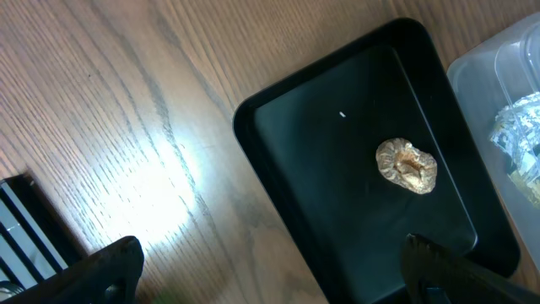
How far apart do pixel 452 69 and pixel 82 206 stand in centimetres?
40.0

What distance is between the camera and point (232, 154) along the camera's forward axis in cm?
27.6

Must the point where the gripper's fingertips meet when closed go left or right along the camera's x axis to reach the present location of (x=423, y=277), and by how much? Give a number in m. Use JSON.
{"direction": "right", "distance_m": 0.047}

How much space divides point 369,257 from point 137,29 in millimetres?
331

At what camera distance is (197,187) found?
0.279 meters

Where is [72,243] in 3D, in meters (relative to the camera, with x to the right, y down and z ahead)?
(-0.206, 0.094, 0.279)

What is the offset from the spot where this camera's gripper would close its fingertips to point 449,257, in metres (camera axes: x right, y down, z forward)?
(0.048, -0.006, -0.023)

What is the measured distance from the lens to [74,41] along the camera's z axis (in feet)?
0.837

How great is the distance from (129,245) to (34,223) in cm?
24.8

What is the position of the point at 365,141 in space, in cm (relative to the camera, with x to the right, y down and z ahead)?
(9.6, -1.1, 28.0)

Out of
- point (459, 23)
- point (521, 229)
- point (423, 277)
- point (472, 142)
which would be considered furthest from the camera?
point (521, 229)

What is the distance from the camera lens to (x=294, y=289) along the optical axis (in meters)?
0.299

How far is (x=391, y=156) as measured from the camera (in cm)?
26.4

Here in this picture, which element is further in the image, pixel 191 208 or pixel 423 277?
pixel 191 208

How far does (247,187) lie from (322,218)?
0.279 ft

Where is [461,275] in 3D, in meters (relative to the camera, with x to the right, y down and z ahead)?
(0.047, 0.030, 0.067)

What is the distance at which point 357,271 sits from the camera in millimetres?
298

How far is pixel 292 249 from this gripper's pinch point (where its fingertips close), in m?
0.211

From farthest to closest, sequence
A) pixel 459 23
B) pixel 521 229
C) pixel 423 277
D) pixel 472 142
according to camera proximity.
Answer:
pixel 521 229, pixel 459 23, pixel 472 142, pixel 423 277

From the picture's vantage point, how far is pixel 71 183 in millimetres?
272

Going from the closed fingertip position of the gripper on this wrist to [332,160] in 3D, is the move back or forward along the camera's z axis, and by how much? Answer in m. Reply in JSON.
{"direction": "forward", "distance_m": 0.185}

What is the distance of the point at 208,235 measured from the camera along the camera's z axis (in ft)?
0.938

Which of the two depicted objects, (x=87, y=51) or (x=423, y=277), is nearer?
(x=423, y=277)

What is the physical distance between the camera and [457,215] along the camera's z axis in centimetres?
29.6

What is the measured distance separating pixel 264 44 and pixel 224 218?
17.9cm

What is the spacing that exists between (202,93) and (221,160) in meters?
0.069
